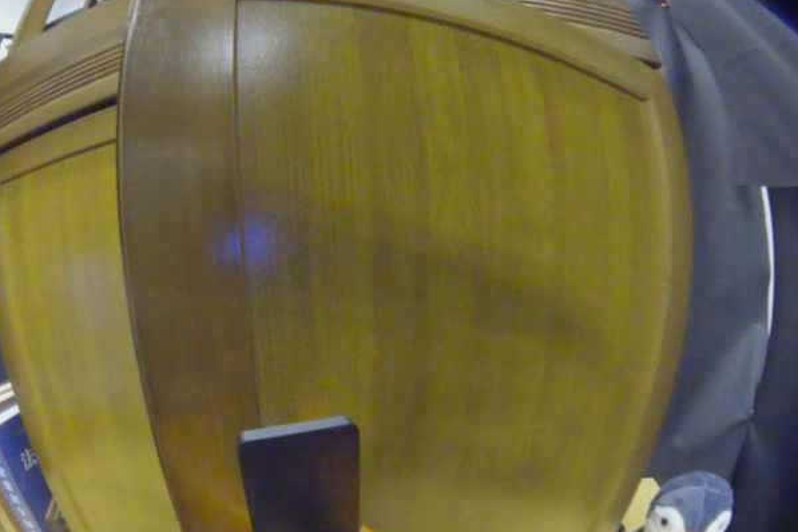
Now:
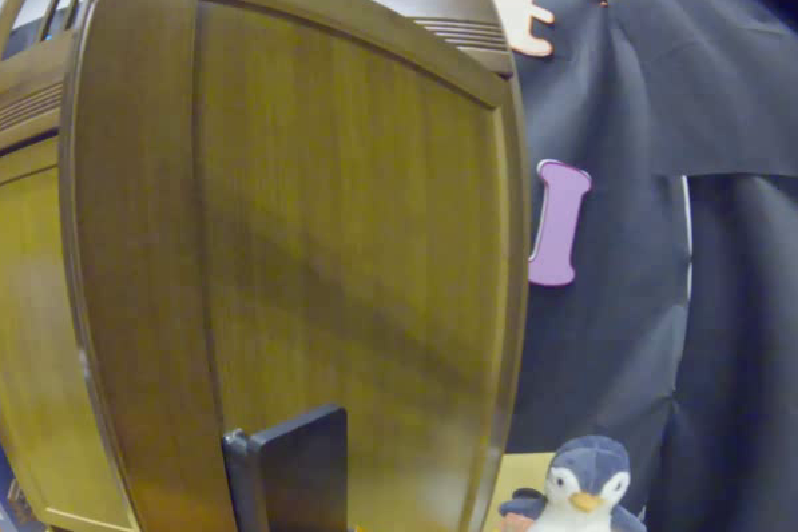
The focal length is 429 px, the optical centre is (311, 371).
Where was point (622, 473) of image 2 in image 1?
[726, 513]
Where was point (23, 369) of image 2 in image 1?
[61, 373]
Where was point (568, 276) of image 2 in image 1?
hidden
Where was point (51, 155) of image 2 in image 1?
[90, 135]
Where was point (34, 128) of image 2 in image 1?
[77, 100]
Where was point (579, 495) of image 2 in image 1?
out of view
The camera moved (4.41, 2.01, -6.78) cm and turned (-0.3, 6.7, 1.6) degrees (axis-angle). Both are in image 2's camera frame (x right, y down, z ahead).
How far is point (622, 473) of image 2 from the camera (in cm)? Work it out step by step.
In image 1: (726, 513)
Lens distortion: too large to triangulate
Depth ~ 35.2 cm
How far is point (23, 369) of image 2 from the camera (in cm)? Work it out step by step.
In image 1: (61, 373)
Lens distortion: too large to triangulate
Depth ~ 39.0 cm
